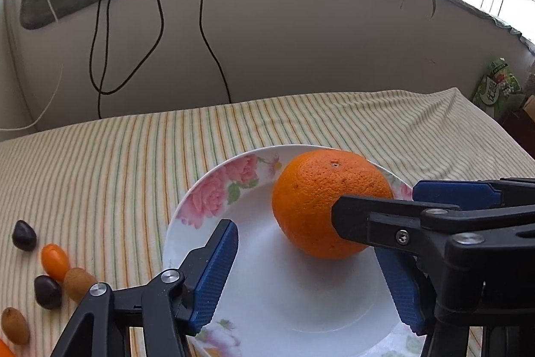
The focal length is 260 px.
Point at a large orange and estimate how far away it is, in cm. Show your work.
Position in the image: (317, 177)
Endpoints: (302, 249), (353, 153)
Size in the image = sqrt((353 - 302)^2 + (249 - 153)^2) = 109 px
True size: about 6.6 cm
Distance = focal length * true size / size in the image = 260 * 6.6 / 109 = 15.7 cm
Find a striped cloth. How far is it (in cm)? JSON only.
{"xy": [100, 189], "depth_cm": 17.5}
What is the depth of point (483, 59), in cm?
64.7
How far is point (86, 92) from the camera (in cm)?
30.2
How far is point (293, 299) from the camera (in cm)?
14.4
